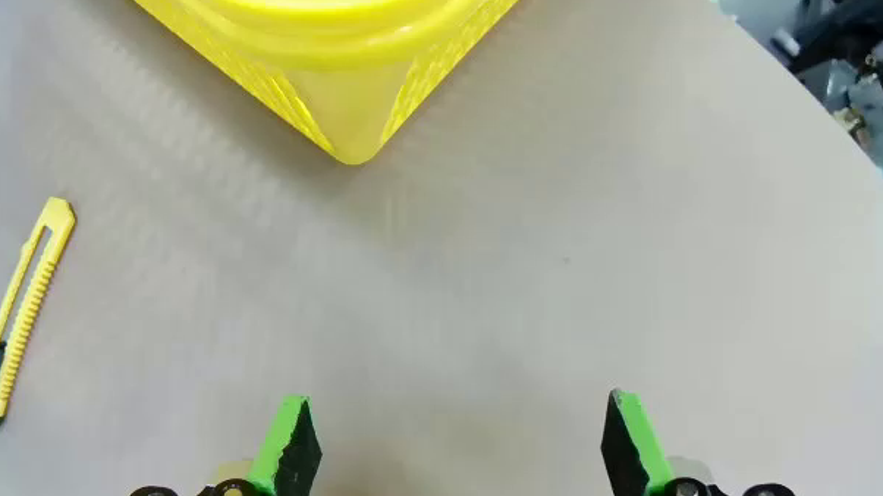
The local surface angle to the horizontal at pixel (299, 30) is 87°.
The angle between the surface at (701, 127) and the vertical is 90°.
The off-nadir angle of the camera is 12°.
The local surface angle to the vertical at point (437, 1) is 11°.
